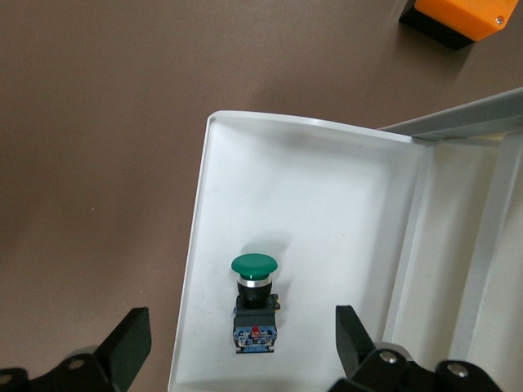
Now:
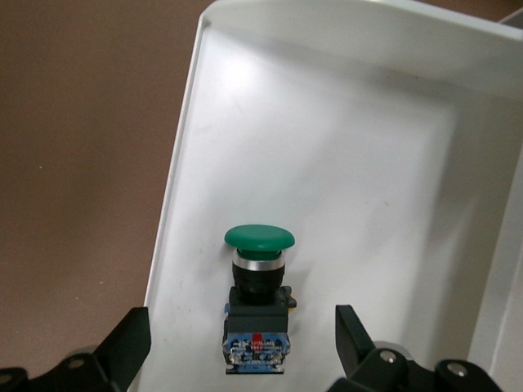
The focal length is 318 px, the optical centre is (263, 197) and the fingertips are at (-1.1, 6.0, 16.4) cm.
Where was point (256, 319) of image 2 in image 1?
[254, 317]
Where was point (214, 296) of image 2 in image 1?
[226, 302]
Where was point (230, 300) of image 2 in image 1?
[237, 305]
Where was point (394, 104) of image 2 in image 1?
[345, 166]
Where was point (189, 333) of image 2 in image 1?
[210, 327]
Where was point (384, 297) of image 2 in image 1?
[344, 298]
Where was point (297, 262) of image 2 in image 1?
[282, 277]
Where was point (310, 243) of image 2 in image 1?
[290, 264]
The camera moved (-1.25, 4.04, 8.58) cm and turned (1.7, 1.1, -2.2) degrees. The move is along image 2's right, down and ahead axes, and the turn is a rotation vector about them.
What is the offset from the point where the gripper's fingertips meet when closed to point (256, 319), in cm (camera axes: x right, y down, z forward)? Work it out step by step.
In image 1: (254, 317)
Lens distortion: small
Without the rotation = (254, 317) rotated by (-1.7, -1.1, 2.2) degrees = (243, 327)
Disparity in x = 243 - 256 = -13 px
Pixels from centre = 243 - 263 = -20 px
Depth = (focal length * move right - pixels from centre * move ahead) / disparity = (318 * (-1.25) - (-20) * 8.58) / (-13) = (-397.5 - (-171.6)) / (-13) = -225.9 / (-13) = 17.4 cm
Right of the camera = (x - centre x) * depth / focal length = (256 - 263) * 17.4 / 318 = -0.4 cm
Down from the camera = (y - centre y) * depth / focal length = (319 - 197) * 17.4 / 318 = 6.7 cm
From the fingertips = (right, down, depth) - fingertips = (-0.4, 6.7, 17.4) - (-1.1, 6.0, 16.4) = (0.7, 0.7, 1.0) cm
Between the fingers? maybe
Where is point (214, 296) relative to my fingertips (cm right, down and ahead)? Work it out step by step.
In image 1: (226, 302)
Lens distortion: small
Without the rotation = (226, 302) rotated by (-1.7, -1.1, 2.2) degrees = (215, 311)
Disparity in y = 311 - 296 = 15 px
Pixels from centre = 311 - 197 = 114 px
Depth = (focal length * move down - pixels from centre * move ahead) / disparity = (318 * 4.04 - 114 * 8.58) / 15 = (1284.72 - 978.12) / 15 = 306.6 / 15 = 20.4 cm
Right of the camera = (x - centre x) * depth / focal length = (214 - 263) * 20.4 / 318 = -3.1 cm
Down from the camera = (y - centre y) * depth / focal length = (296 - 197) * 20.4 / 318 = 6.4 cm
From the fingertips = (right, down, depth) - fingertips = (-3.1, 6.4, 20.4) - (-1.1, 6.0, 16.4) = (-2.0, 0.4, 4.0) cm
Between the fingers? no
